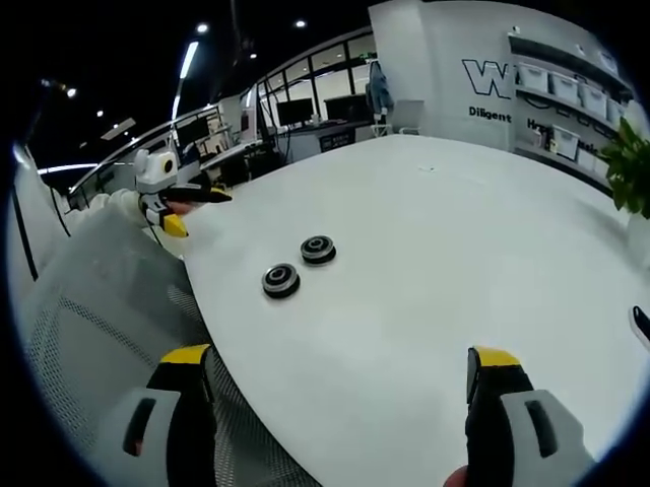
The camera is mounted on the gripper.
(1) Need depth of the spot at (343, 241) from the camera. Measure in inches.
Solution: approximately 11.7 inches
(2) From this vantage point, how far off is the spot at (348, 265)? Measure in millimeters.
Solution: approximately 256 millimeters
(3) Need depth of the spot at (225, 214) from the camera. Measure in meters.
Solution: approximately 0.469 meters
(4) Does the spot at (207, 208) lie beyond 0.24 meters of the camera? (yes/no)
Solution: yes
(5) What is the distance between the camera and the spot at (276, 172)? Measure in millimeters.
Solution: approximately 693 millimeters
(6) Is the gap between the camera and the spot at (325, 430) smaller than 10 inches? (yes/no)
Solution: yes
